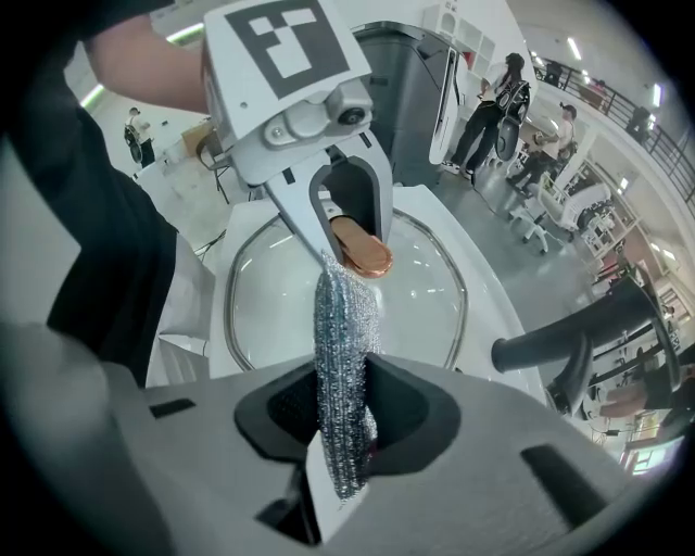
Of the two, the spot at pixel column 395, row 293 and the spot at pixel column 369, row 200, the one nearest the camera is the spot at pixel column 369, row 200.
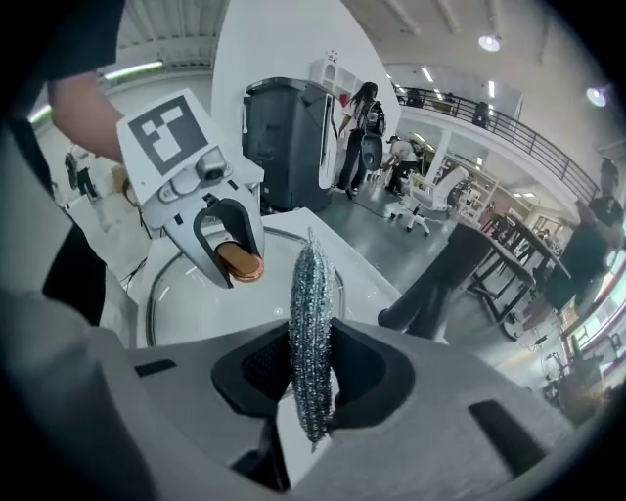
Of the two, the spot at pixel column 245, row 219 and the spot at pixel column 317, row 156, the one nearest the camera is the spot at pixel column 245, row 219.
